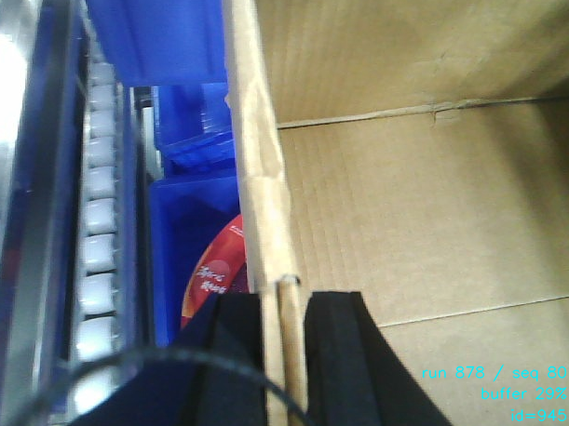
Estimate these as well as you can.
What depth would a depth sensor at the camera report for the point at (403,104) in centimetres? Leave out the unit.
33.4
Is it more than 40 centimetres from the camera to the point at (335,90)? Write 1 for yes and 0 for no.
0
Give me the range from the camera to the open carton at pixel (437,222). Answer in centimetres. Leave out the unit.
32.1
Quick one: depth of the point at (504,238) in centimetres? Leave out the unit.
32.8
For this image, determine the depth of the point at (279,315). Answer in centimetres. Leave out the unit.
9.8
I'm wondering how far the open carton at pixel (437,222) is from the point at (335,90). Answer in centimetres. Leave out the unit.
11.4
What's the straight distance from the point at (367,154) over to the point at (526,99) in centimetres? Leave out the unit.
13.7
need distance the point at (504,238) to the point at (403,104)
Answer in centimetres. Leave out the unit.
11.8
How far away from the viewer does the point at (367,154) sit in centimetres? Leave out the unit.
33.2
